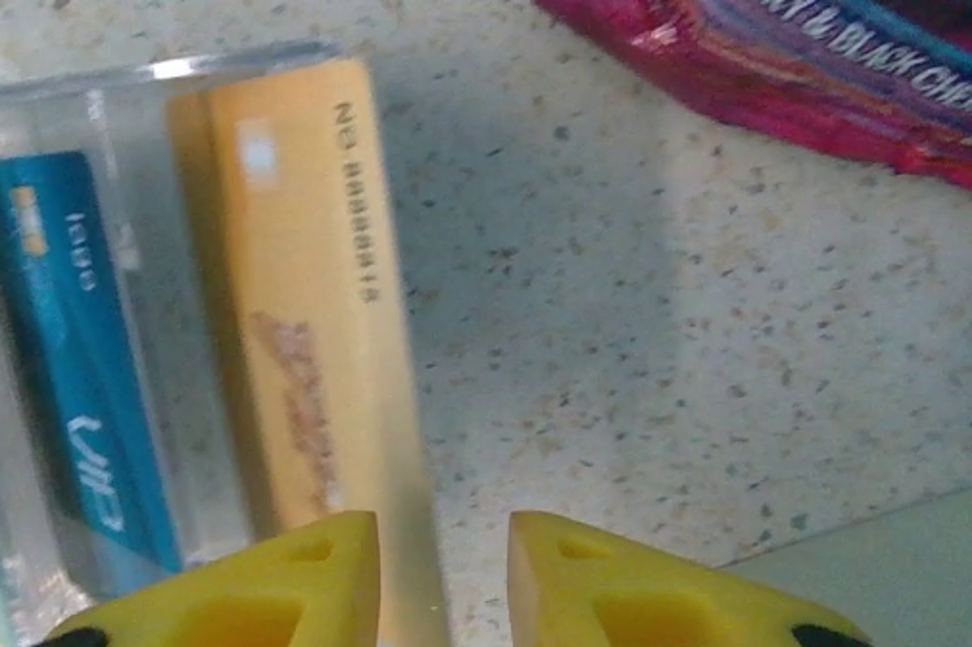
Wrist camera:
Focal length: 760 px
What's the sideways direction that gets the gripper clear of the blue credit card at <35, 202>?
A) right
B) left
A

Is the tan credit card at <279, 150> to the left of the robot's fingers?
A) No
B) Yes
B

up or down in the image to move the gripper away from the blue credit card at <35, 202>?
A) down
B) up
A

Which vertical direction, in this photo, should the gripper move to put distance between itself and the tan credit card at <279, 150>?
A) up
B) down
B

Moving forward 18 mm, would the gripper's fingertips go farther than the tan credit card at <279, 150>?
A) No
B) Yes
A

